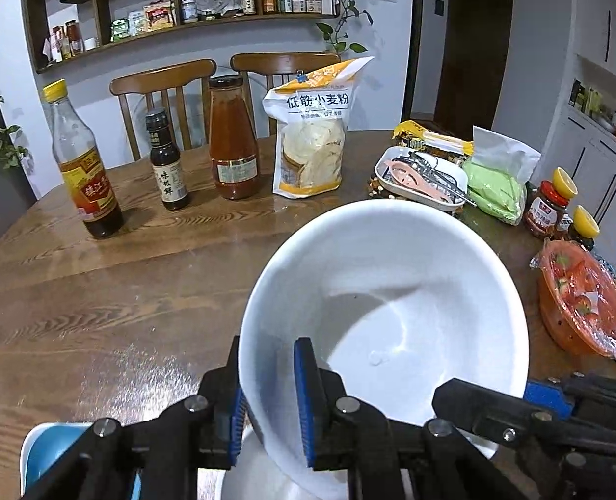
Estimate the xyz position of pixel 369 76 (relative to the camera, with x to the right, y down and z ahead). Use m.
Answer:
(0.335, -0.887, 1.341)

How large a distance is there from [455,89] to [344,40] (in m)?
2.272

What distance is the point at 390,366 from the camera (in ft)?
0.435

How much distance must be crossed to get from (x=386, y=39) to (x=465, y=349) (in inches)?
62.35

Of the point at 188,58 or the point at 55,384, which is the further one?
the point at 188,58

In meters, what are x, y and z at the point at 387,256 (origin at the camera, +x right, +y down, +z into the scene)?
(0.035, 0.003, 0.131)

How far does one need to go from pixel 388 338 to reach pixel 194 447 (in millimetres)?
104

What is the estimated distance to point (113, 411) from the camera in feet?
0.670

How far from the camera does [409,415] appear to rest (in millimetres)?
116

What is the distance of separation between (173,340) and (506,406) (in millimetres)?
282

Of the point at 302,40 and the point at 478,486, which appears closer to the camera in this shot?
the point at 478,486

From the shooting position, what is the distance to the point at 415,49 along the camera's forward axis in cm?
251.2

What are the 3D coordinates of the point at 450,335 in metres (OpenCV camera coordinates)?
(0.068, 0.039, 0.127)

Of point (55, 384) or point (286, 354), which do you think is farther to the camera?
point (55, 384)

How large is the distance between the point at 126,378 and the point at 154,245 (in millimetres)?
192

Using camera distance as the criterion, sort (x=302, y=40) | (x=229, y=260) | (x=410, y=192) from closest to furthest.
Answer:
(x=229, y=260)
(x=410, y=192)
(x=302, y=40)

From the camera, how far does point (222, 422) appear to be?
69 mm

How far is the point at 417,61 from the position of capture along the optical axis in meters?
2.682

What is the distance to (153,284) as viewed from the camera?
0.318 metres

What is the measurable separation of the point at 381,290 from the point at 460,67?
3.460 m

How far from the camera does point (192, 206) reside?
43.1 centimetres

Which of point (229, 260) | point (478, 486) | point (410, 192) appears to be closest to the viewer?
point (478, 486)

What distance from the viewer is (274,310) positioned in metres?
0.105
